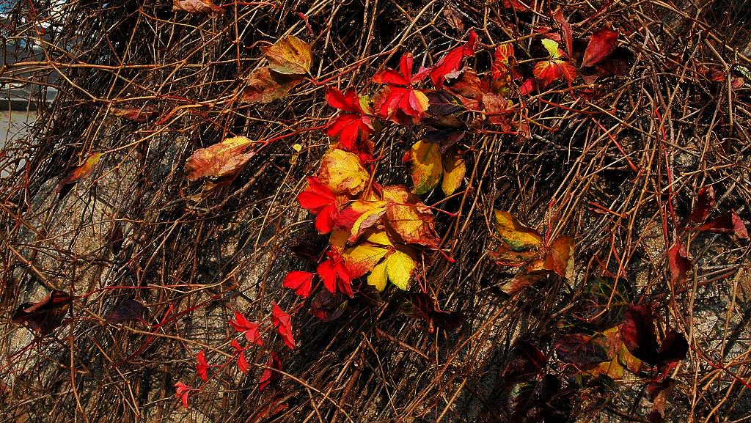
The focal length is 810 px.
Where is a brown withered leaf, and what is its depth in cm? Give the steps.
Pixel: (219, 158)
Edges: (186, 171), (252, 141)
Size in pixels = √((252 − 186)² + (171 − 141)²) = 72 px
True size ≈ 6.8 cm
Distance from the camera = focal length × true size / size in pixels = 810 × 6.8 / 72 = 76.5 cm
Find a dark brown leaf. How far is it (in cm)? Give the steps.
Pixel: (43, 312)
Edges: (13, 322), (72, 300)
Size in pixels = √((72 − 13)² + (322 − 300)²) = 63 px
True size ≈ 6.0 cm
Distance from the camera = focal length × true size / size in pixels = 810 × 6.0 / 63 = 77.1 cm
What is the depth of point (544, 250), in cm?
70.6
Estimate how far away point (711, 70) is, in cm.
80.9
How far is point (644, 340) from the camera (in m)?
0.670
